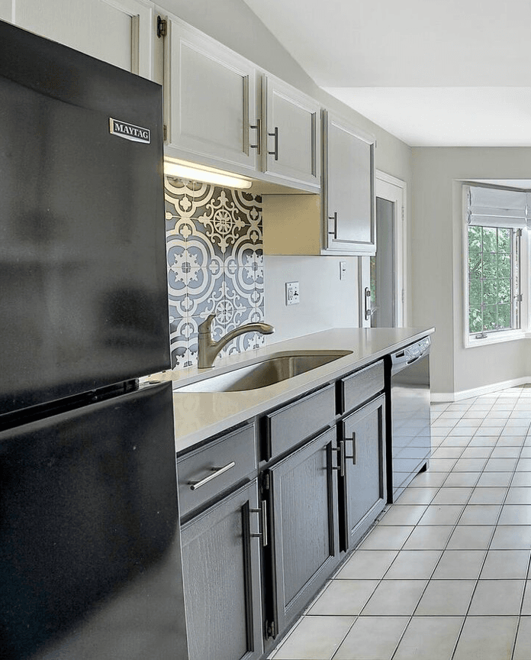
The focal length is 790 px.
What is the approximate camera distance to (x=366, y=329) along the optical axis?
483 cm

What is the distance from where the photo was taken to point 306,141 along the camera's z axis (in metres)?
3.58

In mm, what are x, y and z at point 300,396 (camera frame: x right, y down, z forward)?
(113, 214, 2574)

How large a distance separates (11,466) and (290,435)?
5.51 feet

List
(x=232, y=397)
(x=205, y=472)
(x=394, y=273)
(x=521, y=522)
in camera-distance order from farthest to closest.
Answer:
(x=394, y=273) > (x=521, y=522) > (x=232, y=397) > (x=205, y=472)

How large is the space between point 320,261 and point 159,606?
4.00m

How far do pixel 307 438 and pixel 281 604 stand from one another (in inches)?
21.3

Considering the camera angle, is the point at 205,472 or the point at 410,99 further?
the point at 410,99

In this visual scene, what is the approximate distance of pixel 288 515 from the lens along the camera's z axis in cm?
245

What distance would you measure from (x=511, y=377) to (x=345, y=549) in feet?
17.4

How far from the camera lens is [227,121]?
109 inches

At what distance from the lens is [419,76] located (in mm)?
4566

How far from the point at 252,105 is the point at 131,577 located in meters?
2.28

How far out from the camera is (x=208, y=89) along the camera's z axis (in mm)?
2613

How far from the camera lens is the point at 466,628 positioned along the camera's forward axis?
2.58 m

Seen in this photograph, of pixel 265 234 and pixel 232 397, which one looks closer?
pixel 232 397

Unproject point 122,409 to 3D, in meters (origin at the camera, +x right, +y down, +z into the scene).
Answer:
(-0.18, 0.10, 1.01)

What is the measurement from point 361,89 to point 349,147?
0.95 m

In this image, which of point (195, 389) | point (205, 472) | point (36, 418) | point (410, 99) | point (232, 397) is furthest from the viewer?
point (410, 99)

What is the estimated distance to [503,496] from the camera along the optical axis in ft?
13.6

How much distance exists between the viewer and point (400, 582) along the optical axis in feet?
9.82

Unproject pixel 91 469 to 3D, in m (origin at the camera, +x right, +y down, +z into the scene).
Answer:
(-0.21, 0.17, 0.95)

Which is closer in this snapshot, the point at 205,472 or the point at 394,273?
the point at 205,472
